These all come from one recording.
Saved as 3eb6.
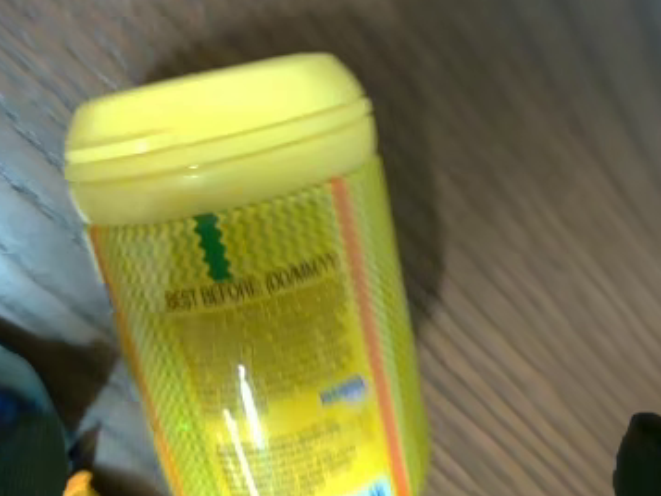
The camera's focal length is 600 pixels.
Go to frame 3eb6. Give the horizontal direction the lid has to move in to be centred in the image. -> right
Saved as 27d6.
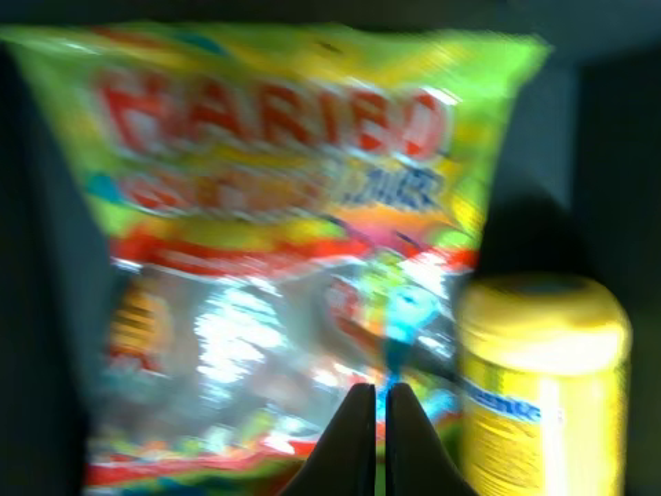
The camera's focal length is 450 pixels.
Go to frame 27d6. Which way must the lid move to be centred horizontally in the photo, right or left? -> left
